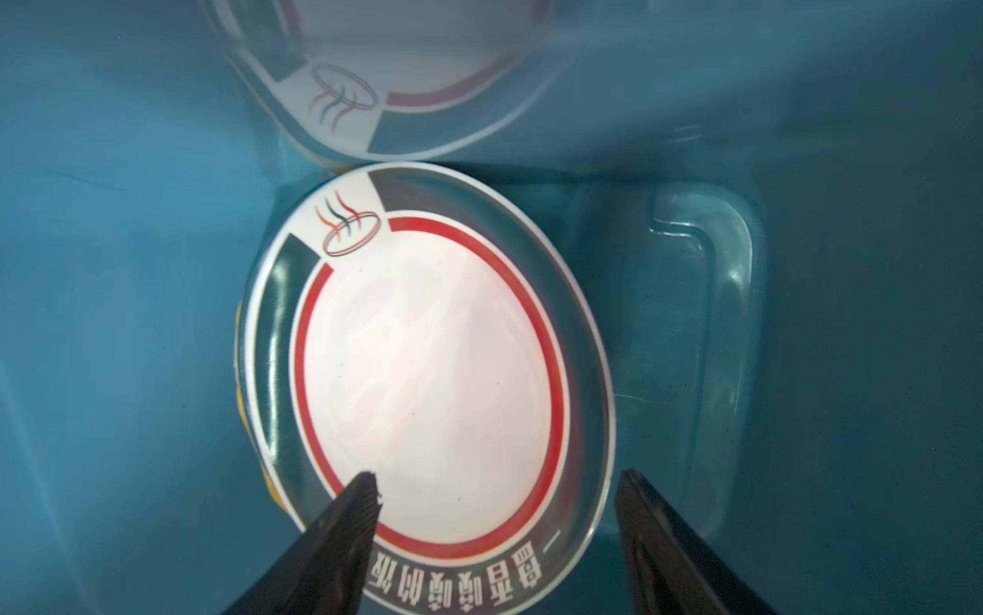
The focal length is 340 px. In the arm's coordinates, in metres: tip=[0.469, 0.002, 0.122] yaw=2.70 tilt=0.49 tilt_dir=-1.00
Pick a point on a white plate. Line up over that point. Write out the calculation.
White plate: pixel (425, 373)
Where the gripper would land: (538, 410)
Error right in the picture ≈ -0.053 m
Error up in the picture ≈ 0.004 m
Picture right, in the arm's axes = (cos(yaw), sin(yaw)) = (cos(2.70), sin(2.70)) = (-0.904, 0.427)
Picture up, in the arm's axes = (-sin(yaw), cos(yaw)) = (-0.427, -0.904)
Move = error right · picture right + error up · picture up = -0.053 · (-0.904, 0.427) + 0.004 · (-0.427, -0.904) = (0.046, -0.026) m
Target = tip + move = (0.469, 0.002) + (0.046, -0.026) = (0.515, -0.024) m
Distance to move = √(0.046² + (-0.026)²) = 0.053 m
Lined up already (within 0.02 m)? 0.053 ≥ 0.02, so no
